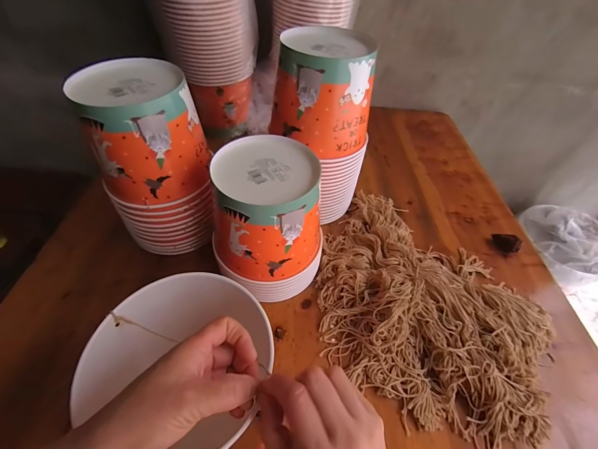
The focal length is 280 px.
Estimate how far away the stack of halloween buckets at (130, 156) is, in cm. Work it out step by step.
Endpoints: (110, 60), (192, 251)
Real size ≈ 30.4 cm
Size in the image = √((192 - 110)² + (251 - 60)²) = 208 px
Distance = focal length × real size / size in the image = 280 × 30.4 / 208 = 40.9 cm
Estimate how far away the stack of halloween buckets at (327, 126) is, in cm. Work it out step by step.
Endpoints: (345, 29), (322, 224)
Real size ≈ 32.5 cm
Size in the image = √((345 - 322)² + (224 - 29)²) = 196 px
Distance = focal length × real size / size in the image = 280 × 32.5 / 196 = 46.4 cm
